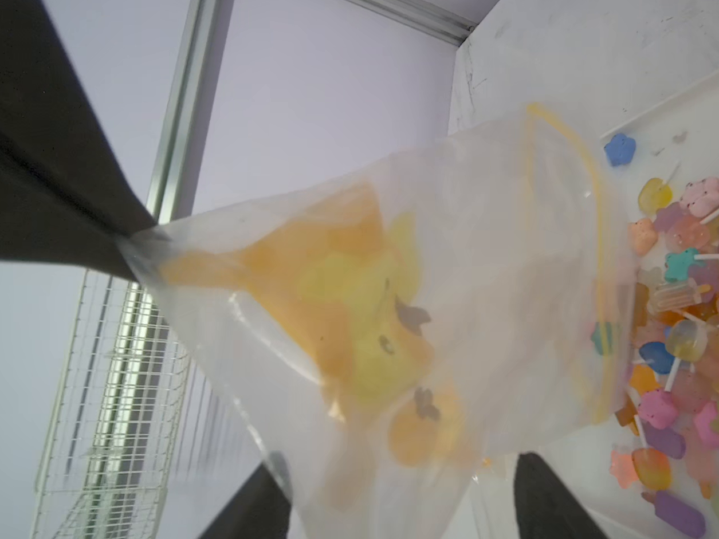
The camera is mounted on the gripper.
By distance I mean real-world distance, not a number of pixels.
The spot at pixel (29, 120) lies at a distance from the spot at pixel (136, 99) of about 55cm.
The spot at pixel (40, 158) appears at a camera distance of 7cm.
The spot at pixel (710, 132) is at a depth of 22cm.
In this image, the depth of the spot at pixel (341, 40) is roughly 62cm.
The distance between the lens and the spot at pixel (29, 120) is 7cm.
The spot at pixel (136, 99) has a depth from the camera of 54cm.
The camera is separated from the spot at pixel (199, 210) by 55cm.
